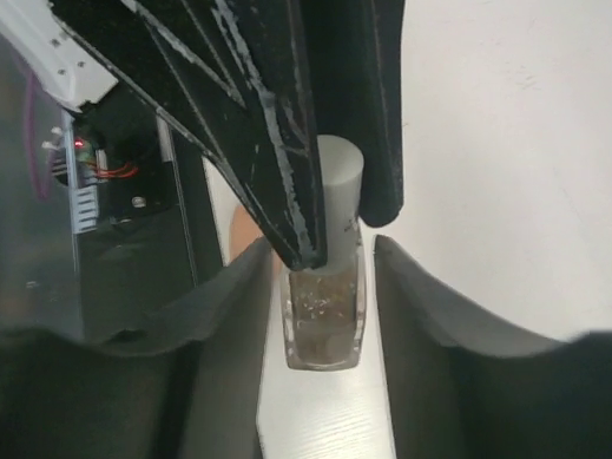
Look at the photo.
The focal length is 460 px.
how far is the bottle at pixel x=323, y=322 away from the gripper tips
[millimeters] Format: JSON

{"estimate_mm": 36}

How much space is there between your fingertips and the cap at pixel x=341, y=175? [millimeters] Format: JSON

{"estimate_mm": 66}

